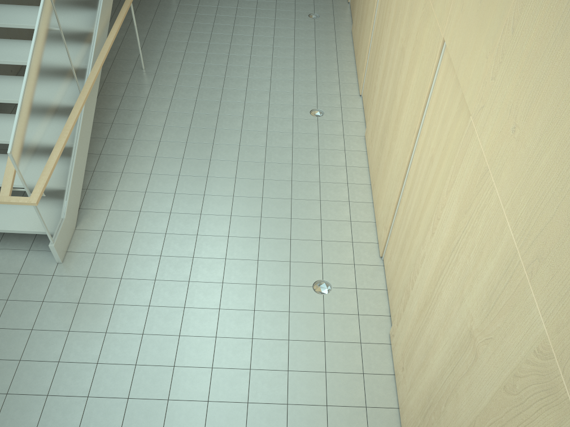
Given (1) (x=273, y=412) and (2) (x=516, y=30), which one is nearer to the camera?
(2) (x=516, y=30)

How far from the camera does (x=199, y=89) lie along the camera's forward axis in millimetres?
7303

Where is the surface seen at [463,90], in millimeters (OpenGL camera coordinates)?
(1037, 681, -3117)

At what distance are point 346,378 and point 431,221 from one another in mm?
1450

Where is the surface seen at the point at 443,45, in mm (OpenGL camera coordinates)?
(1070, 1081, -3717)

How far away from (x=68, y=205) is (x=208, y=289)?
1.67 m

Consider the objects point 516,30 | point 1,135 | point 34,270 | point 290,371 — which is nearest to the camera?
point 516,30

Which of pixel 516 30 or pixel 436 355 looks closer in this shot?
pixel 516 30

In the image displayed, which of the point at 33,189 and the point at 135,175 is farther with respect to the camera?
the point at 135,175

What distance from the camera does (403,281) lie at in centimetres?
409

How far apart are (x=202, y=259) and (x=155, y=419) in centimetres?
178

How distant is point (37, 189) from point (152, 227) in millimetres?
1235

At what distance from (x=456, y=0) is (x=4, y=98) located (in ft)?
15.0

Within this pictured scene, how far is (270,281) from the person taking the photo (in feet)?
15.3

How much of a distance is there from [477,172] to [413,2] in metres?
2.44

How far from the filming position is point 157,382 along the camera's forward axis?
12.3 ft

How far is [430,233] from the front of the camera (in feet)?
11.1

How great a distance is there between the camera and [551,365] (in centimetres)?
171

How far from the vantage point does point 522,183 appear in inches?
86.2

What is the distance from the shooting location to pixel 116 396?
363 centimetres

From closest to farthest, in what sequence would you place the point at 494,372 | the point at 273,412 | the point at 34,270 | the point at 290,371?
the point at 494,372 → the point at 273,412 → the point at 290,371 → the point at 34,270

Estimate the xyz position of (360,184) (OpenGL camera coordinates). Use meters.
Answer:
(0.87, 0.31, -5.88)

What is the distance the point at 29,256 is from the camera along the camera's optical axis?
15.7 feet
